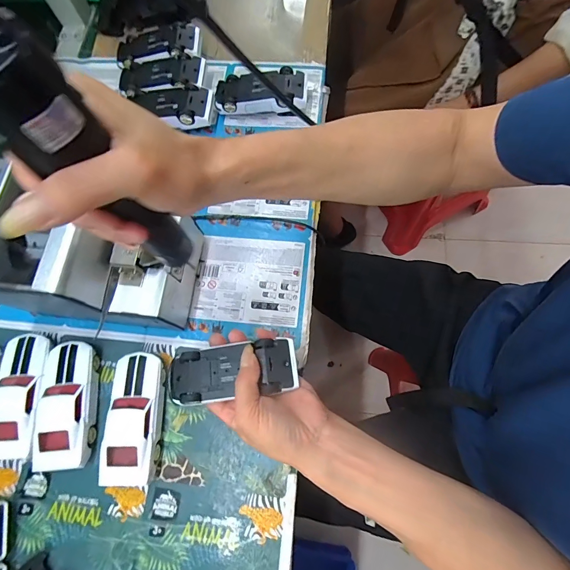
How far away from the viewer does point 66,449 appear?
0.34 meters

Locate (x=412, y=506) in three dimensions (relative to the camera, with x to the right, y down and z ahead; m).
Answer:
(0.109, 0.190, 0.289)

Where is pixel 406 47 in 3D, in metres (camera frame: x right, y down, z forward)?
(0.243, -0.473, 0.672)

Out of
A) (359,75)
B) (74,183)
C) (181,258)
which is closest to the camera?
(74,183)

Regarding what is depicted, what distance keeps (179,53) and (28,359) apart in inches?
17.61

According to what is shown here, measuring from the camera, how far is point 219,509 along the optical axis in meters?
0.34

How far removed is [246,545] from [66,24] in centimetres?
79.4

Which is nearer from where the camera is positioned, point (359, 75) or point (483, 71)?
point (483, 71)

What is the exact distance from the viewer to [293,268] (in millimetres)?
416

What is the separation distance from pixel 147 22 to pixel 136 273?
0.48 meters

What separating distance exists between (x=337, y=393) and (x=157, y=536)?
79.5 centimetres

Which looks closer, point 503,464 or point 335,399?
point 503,464

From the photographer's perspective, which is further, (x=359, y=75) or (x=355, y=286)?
(x=359, y=75)

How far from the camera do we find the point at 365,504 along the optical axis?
0.29m

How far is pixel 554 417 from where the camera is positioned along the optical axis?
11.57 inches

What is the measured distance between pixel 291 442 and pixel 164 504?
6.76 inches

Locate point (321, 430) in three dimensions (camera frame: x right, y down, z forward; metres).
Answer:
(0.032, 0.131, 0.301)

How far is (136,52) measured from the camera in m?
0.50

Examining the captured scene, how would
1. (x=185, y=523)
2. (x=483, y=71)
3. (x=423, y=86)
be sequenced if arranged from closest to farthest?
1. (x=185, y=523)
2. (x=483, y=71)
3. (x=423, y=86)

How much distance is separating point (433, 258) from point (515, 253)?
26.7cm

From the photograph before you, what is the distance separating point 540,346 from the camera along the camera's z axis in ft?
1.07

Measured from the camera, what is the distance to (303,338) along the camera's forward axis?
388 millimetres

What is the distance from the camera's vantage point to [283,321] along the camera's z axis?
1.302ft
